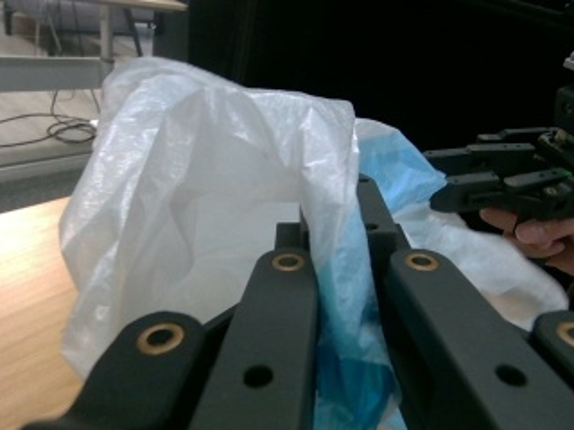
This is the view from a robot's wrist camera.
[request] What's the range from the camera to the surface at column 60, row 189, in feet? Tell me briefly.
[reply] 5.4 feet or so.
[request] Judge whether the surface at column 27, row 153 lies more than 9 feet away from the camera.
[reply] no
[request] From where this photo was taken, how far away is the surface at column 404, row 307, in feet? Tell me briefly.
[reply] Close to 0.2 feet.
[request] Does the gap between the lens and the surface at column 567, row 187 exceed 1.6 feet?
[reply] no
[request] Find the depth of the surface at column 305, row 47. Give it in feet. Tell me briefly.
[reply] Depth: 5.2 feet.
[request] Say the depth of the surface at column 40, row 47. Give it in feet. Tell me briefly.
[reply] It's roughly 9.6 feet from the lens.
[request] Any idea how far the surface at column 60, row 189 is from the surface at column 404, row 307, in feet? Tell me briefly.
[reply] 6.0 feet
